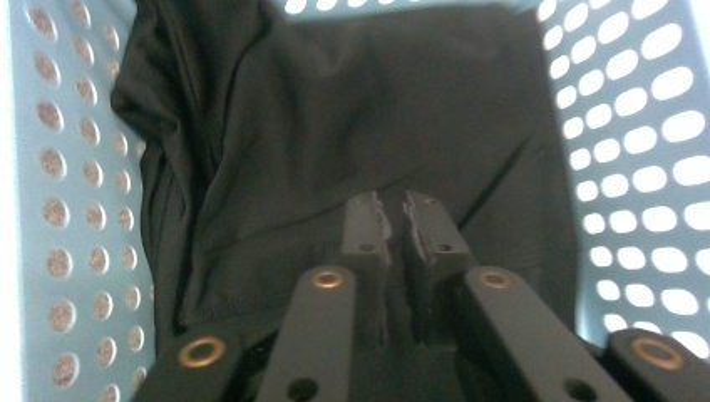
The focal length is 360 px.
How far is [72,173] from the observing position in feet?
0.369

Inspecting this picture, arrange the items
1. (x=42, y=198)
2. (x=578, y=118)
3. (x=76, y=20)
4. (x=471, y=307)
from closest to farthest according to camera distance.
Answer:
1. (x=471, y=307)
2. (x=42, y=198)
3. (x=76, y=20)
4. (x=578, y=118)

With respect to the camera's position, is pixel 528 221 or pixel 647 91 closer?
pixel 647 91

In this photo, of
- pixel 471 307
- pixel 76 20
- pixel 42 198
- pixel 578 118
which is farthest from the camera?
pixel 578 118

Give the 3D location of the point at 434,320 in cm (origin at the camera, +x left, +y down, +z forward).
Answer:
(-1.8, 2.7, 8.0)

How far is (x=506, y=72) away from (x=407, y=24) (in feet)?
0.176

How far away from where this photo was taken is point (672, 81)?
0.120 metres

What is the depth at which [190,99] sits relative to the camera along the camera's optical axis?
0.472 ft

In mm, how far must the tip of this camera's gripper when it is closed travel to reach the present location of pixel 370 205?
7

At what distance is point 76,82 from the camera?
0.120m

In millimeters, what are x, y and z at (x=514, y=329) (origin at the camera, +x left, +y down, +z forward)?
(-26, 21, 58)

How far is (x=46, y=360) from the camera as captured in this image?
0.094 metres

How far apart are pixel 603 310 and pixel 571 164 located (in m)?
0.068

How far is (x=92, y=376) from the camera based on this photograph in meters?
0.108

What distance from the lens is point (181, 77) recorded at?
14.3 centimetres

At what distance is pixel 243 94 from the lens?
149mm

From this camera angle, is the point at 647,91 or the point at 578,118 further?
the point at 578,118

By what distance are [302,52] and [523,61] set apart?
108 mm

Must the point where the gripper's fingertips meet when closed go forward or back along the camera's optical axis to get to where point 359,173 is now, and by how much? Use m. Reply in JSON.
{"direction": "forward", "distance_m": 0.051}

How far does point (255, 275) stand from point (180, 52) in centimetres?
9.3

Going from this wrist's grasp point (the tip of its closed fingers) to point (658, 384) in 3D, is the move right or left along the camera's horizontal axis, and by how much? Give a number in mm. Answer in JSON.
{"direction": "right", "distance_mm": 32}

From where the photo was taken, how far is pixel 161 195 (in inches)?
5.85

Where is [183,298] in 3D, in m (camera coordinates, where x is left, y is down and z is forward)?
(0.069, 0.040, 0.146)

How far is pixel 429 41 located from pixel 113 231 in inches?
6.09

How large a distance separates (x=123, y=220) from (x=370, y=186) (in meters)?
0.099

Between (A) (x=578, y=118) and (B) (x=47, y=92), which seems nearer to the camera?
(B) (x=47, y=92)

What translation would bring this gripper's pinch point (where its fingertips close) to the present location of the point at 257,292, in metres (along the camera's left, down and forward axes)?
(0.049, 0.030, 0.030)
